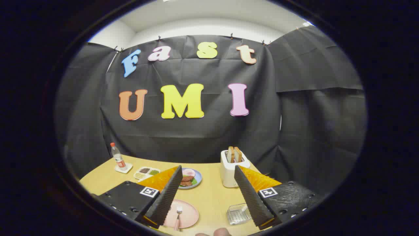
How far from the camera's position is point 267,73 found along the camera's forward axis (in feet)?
2.670

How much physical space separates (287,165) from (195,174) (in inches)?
30.80

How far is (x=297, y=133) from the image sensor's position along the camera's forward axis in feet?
2.062

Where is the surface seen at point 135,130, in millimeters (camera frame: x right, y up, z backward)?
(-668, -96, -731)

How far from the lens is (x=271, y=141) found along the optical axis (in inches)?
33.13

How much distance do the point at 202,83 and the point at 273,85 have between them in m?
0.651

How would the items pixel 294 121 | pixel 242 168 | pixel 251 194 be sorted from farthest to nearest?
pixel 294 121, pixel 242 168, pixel 251 194

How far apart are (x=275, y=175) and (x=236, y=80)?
1.106m

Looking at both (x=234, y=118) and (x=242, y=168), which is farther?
(x=234, y=118)

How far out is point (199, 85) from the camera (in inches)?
31.46

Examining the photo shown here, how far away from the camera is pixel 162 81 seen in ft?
2.485

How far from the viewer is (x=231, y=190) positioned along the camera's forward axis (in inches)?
16.09

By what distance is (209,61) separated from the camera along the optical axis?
31.43 inches

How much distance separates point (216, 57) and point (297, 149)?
1155mm

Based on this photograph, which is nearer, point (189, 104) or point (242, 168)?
point (242, 168)

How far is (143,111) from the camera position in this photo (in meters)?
0.743

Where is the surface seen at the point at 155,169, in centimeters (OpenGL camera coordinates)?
(-36.6, -35.8, -53.4)

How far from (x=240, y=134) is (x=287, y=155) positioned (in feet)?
1.658

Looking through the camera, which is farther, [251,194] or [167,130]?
[167,130]

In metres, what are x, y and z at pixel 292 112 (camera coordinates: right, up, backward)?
(0.660, 0.075, -0.674)

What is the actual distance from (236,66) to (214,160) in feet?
3.196

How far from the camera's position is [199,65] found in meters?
0.790

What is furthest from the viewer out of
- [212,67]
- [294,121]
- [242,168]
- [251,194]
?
[212,67]
